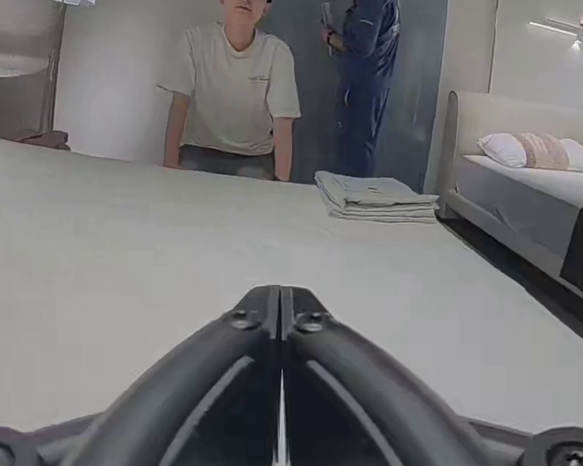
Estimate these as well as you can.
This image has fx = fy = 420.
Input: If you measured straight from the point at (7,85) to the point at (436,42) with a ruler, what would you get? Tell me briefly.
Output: About 9.5 feet apart.
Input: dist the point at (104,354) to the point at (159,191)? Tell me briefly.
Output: I get 2.2 feet.
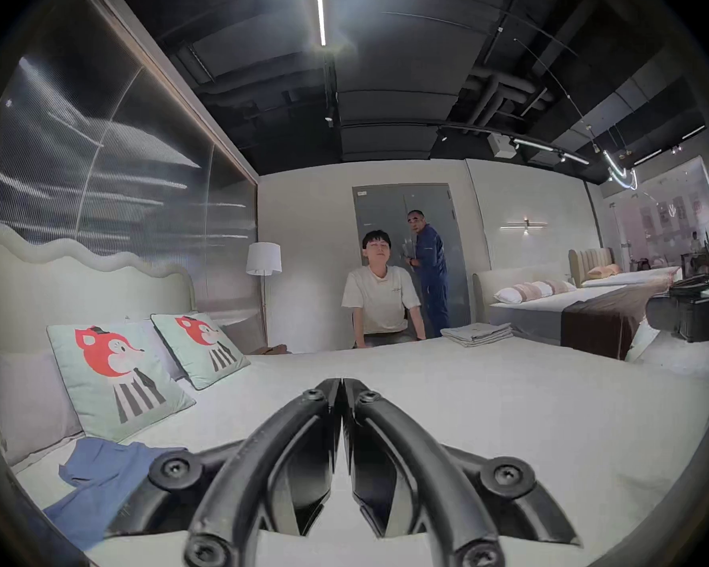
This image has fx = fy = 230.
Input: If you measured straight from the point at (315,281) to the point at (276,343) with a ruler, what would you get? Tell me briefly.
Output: About 3.1 feet apart.
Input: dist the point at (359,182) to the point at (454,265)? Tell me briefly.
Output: I get 5.7 feet.
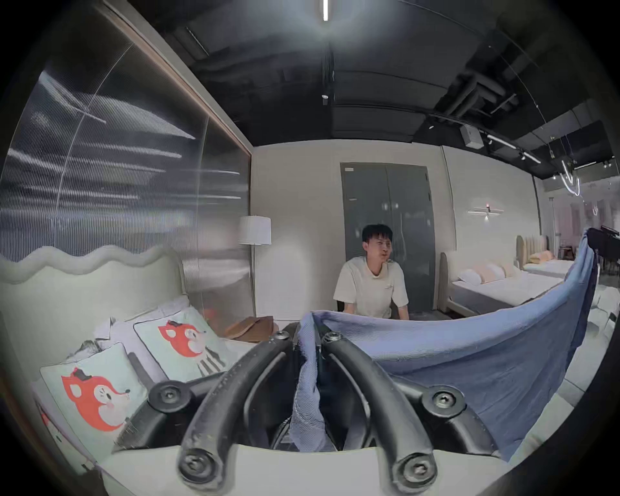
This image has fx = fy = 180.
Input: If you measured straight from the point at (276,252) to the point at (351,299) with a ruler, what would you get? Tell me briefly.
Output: About 5.2 feet apart.
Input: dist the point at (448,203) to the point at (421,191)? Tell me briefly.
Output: I get 1.8 feet.
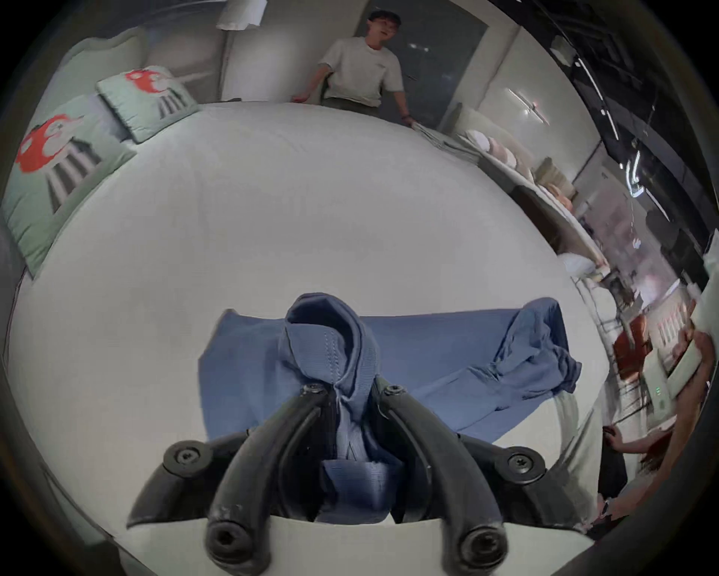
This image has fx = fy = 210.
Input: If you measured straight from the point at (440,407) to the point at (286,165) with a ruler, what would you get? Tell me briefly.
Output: About 1.3 feet apart.
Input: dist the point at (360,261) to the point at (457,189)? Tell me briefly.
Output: I get 1.5 feet.
